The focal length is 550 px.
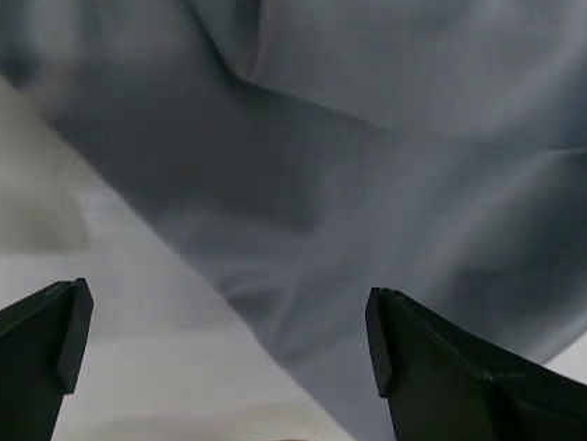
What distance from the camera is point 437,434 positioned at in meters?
0.104

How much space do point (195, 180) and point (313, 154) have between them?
3.4 cm

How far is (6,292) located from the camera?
5.84 inches

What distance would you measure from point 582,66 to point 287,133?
9.1 cm

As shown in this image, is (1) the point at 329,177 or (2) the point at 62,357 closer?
(2) the point at 62,357

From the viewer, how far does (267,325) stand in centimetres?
18.2

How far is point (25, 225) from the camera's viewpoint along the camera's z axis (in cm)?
13.9

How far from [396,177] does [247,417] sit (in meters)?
0.113

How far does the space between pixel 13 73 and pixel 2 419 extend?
74 mm

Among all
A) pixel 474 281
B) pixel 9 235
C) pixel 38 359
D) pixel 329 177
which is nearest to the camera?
pixel 38 359

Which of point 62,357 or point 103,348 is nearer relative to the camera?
point 62,357

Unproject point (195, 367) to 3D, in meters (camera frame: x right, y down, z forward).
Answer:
(-0.035, 0.052, 0.190)

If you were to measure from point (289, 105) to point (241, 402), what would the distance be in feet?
0.392

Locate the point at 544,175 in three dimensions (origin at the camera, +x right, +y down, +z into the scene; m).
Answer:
(0.083, -0.015, 0.189)

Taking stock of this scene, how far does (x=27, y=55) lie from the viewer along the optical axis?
11.7cm

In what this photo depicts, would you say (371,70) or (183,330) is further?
(183,330)

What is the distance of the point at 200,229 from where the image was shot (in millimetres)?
155

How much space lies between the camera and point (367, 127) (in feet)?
0.524

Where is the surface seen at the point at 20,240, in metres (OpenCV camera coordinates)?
(-0.073, 0.005, 0.141)

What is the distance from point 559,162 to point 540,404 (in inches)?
5.31

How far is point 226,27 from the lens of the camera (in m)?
0.130

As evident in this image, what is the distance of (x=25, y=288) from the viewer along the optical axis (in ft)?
0.493

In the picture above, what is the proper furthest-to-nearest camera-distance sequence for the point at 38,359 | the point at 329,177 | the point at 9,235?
the point at 329,177 → the point at 9,235 → the point at 38,359
